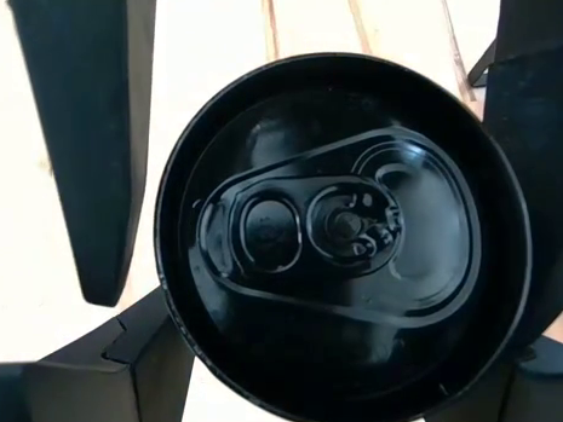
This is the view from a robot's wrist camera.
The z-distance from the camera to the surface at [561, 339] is 26 cm.
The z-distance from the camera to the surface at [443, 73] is 33 cm.
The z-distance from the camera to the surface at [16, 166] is 30 cm.
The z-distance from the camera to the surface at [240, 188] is 6 cm.
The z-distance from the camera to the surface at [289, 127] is 7 cm.
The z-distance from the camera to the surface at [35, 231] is 28 cm.
